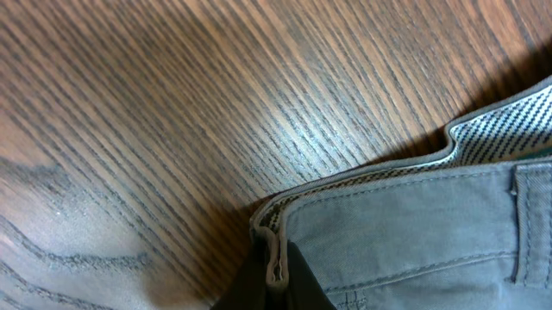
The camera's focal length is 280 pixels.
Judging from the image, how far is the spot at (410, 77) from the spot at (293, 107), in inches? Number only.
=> 1.9
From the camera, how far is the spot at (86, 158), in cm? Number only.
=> 8.7
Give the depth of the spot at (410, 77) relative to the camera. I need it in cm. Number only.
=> 10.5
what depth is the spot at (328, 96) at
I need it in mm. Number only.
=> 100
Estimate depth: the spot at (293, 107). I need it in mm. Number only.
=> 98
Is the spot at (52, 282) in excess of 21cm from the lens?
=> No.
